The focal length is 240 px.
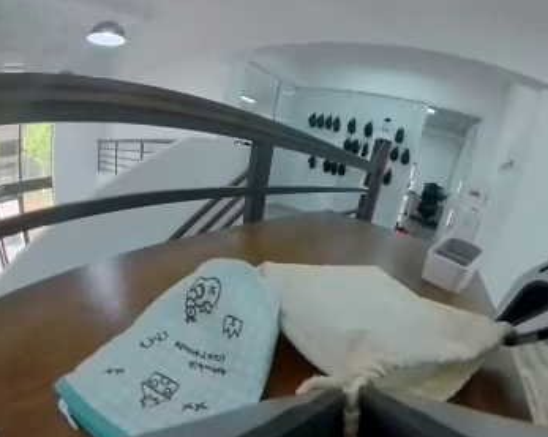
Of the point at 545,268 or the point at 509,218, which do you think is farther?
the point at 509,218

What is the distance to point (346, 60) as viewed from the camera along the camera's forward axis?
138.43 inches

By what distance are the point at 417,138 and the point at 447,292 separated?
3.936m

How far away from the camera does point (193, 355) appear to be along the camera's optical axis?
167 millimetres

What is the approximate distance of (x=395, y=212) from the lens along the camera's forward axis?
3.750 metres

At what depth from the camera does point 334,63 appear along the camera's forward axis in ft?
12.101

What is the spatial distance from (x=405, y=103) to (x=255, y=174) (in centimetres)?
386.5

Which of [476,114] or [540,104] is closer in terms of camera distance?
[540,104]

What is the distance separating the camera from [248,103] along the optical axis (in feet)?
13.941

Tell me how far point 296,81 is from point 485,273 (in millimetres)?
4530

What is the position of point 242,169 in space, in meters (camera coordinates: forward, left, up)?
(2.949, 0.377, 0.578)

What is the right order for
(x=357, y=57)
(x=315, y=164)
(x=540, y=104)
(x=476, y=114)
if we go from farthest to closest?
1. (x=315, y=164)
2. (x=357, y=57)
3. (x=476, y=114)
4. (x=540, y=104)

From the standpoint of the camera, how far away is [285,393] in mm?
161

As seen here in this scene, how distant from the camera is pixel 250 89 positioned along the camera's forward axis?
4.157m

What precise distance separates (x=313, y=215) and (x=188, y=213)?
183.9 centimetres

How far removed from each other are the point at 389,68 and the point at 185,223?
3.542m

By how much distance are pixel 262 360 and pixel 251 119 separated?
2.250 feet

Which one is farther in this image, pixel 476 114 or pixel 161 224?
pixel 476 114

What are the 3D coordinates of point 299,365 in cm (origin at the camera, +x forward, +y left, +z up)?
(19.1, -1.7, -13.3)

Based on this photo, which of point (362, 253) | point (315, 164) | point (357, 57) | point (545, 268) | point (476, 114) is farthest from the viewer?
point (315, 164)

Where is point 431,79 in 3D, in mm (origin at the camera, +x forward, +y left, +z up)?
(2935, -2163, 2239)

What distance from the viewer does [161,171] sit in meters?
2.109

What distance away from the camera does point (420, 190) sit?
4.497 meters
